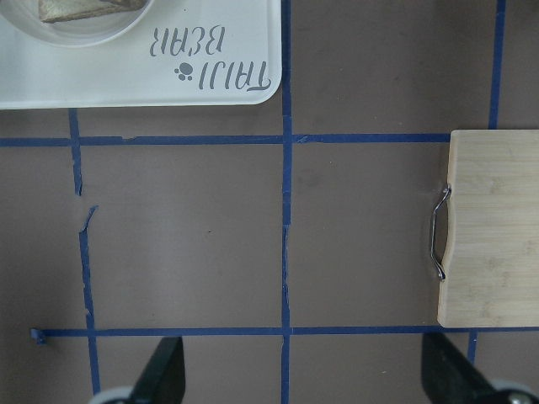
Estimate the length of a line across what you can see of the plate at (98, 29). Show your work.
Actual span ≈ 13.8 cm
Edge pixels: (11, 23), (136, 23)
Span in pixels = 136 - 11 = 125 px
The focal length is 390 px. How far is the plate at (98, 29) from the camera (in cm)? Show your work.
Depth = focal length × actual span / span in pixels = 390 × 13.8 / 125 = 43.1 cm
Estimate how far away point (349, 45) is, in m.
0.434
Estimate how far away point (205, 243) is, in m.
0.470
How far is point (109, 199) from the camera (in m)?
0.456
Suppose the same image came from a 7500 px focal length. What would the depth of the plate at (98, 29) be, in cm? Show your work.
Depth = focal length × actual span / span in pixels = 7500 × 13.8 / 125 = 828.0 cm
